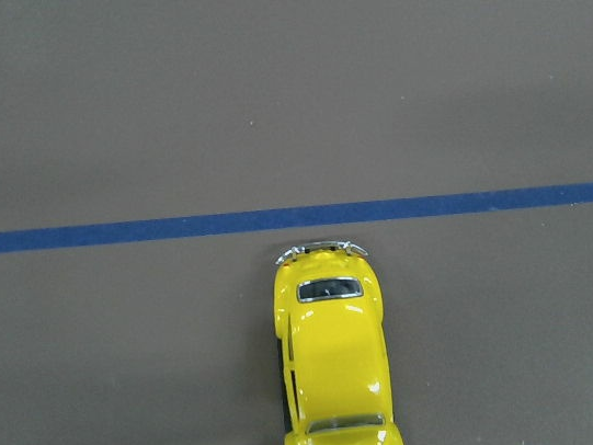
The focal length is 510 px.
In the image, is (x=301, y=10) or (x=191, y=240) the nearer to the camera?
(x=191, y=240)

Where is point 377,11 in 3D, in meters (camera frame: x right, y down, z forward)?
(0.045, -0.118, 0.278)

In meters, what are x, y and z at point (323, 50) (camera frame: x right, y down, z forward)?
(0.015, -0.093, 0.270)

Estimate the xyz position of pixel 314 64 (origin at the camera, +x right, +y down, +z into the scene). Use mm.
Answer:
(9, -85, 268)

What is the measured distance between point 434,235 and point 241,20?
155 millimetres

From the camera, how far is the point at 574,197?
0.249 meters

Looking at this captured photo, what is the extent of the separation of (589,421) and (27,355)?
251 millimetres

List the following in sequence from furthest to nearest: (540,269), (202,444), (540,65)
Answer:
(540,65), (540,269), (202,444)

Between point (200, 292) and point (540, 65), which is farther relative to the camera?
point (540, 65)

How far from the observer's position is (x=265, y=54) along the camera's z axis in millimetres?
269

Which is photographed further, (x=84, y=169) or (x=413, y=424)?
(x=84, y=169)

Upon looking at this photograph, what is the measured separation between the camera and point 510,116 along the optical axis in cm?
26.1

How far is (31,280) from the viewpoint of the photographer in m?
0.237

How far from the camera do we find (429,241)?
24.3 centimetres

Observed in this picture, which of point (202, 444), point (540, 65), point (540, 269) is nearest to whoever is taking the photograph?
point (202, 444)

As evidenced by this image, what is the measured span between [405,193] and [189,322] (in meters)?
0.120

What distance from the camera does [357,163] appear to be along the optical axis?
25.3 cm

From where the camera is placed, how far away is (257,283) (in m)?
0.237

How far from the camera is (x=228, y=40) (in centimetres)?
27.2

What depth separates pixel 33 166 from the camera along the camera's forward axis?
0.825ft

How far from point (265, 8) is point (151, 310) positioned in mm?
172

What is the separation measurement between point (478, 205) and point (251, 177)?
113mm

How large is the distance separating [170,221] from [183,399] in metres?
0.081
